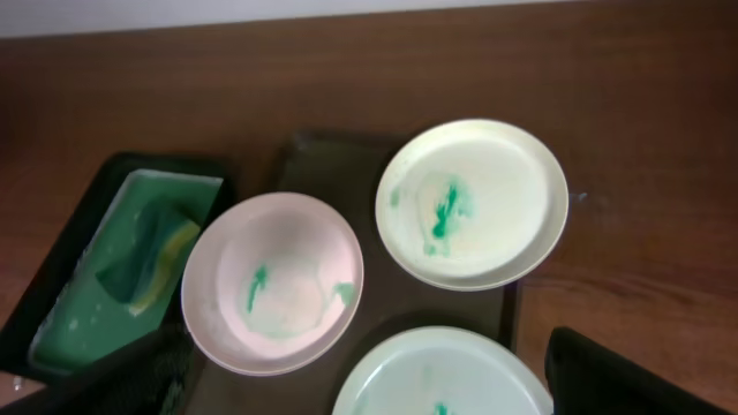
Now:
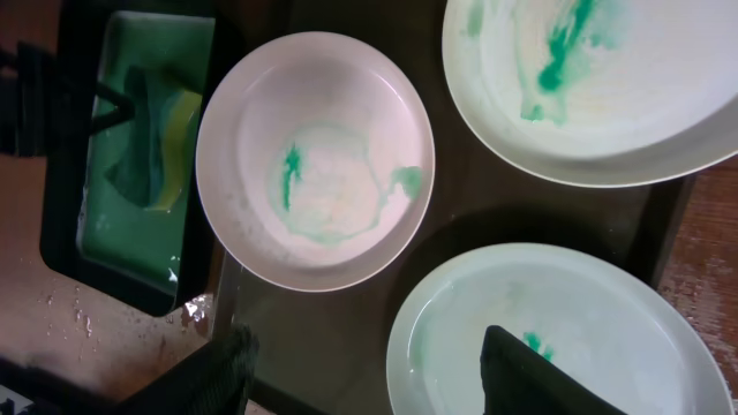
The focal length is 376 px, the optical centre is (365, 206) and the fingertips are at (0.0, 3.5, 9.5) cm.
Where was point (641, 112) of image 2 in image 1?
[490, 250]
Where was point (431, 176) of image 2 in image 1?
[360, 288]
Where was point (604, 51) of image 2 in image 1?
[466, 218]
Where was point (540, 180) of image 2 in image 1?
[438, 289]
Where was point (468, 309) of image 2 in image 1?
[395, 390]
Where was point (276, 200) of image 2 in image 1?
[242, 304]
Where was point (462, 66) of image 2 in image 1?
[388, 223]
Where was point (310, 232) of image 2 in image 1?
[266, 330]
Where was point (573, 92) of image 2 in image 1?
[452, 239]
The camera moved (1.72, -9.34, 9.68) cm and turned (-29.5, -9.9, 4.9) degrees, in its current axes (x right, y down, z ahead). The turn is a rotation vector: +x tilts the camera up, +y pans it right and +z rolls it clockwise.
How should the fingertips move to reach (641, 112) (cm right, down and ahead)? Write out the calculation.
In image 1: (490, 250)
Lens distortion: small
Corrected for the turn = (490, 250) rotated by (29.5, 9.9, -4.9) degrees = (579, 26)
Shift in y = 26 − 112 = -86 px
Pixels from centre = 26 − 206 = -180 px
Depth = (focal length × move down − pixels from centre × move ahead) ÷ shift = (376 × (-9.34) − (-180) × 9.68) ÷ (-86) = (-3511.84 − (-1742.4)) ÷ (-86) = -1769.44 ÷ (-86) = 20.6 cm
Right of the camera ≈ 15.4 cm
Down from the camera ≈ -5.2 cm
Offset = (right, down, depth) − fingertips = (15.4, -5.2, 20.6) − (0.0, 3.5, 9.5) = (15.4, -8.7, 11.1) cm
Between the fingers? no
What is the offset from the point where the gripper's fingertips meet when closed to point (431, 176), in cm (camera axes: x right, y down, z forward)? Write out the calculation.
In image 1: (360, 288)
Lens distortion: small
Corrected for the turn = (360, 288) rotated by (29.5, 9.9, -4.9) degrees = (426, 86)
Shift in y = 86 − 176 = -90 px
Pixels from centre = 86 − 206 = -120 px
Depth = (focal length × move down − pixels from centre × move ahead) ÷ shift = (376 × (-9.34) − (-120) × 9.68) ÷ (-90) = (-3511.84 − (-1161.6)) ÷ (-90) = -2350.24 ÷ (-90) = 26.1 cm
Right of the camera = (x − centre x) × depth ÷ focal length = (431 − 365) × 26.1 ÷ 376 = 4.6 cm
Down from the camera = (y − centre y) × depth ÷ focal length = (176 − 206) × 26.1 ÷ 376 = -2.1 cm
Offset = (right, down, depth) − fingertips = (4.6, -2.1, 26.1) − (0.0, 3.5, 9.5) = (4.6, -5.6, 16.6) cm
Between the fingers? no
